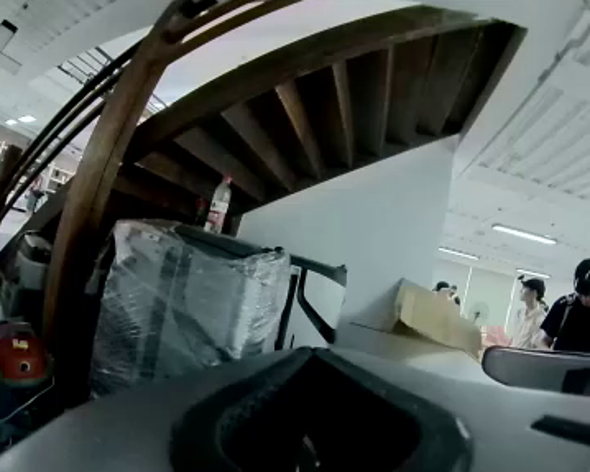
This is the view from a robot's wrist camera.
Q: Between point column 345, row 185 and point column 225, row 61, what's closest to the camera? Answer in a sentence.
A: Of point column 345, row 185 and point column 225, row 61, the camera is closer to point column 225, row 61.
Q: Tell me if point column 337, row 170 is beyond 300 centimeters from the camera. (Y/N)
A: N
Q: What distance is point column 270, row 321 from the camera at? Answer in a sentence.
A: By my estimate, point column 270, row 321 is 91 centimeters from the camera.
Q: Which one is more in the foreground, point column 104, row 163 or point column 528, row 142? Answer in a sentence.
A: From the camera's viewpoint, the closer of point column 104, row 163 and point column 528, row 142 is point column 104, row 163.
Q: Depth reading at point column 198, row 41? Answer in a sentence.
A: The distance between the lens and point column 198, row 41 is 103 centimeters.
Q: Can you measure point column 270, row 321 to point column 225, row 61? Answer in a sentence.
A: The distance separating point column 270, row 321 and point column 225, row 61 is roughly 128 centimeters.
